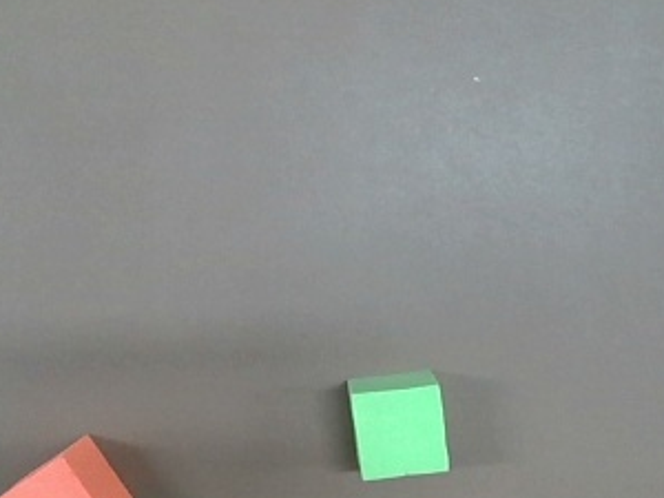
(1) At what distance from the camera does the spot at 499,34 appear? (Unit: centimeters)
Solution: Roughly 60.2 centimeters.
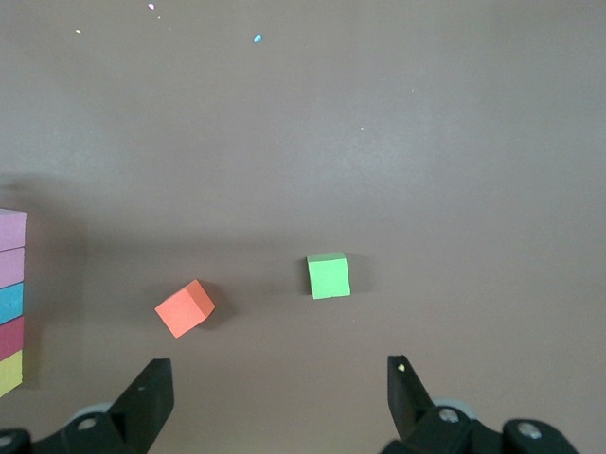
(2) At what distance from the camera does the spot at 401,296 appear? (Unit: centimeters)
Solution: Roughly 62.8 centimeters.
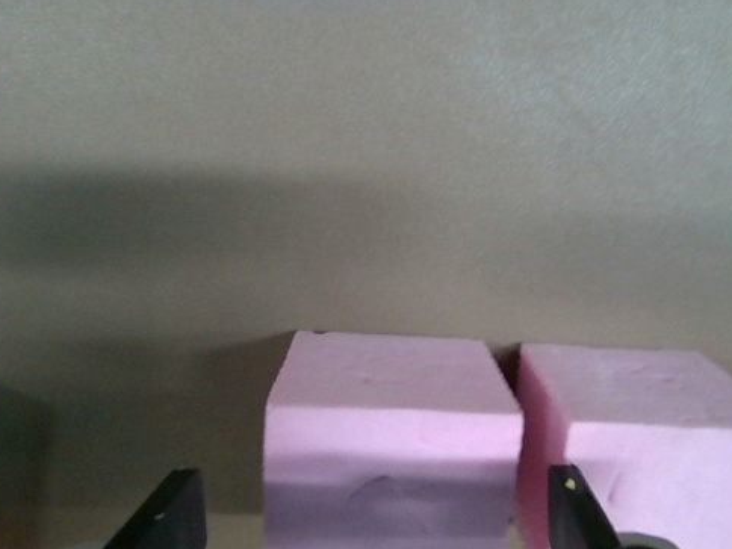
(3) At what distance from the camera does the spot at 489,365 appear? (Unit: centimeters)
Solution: Roughly 17.5 centimeters.
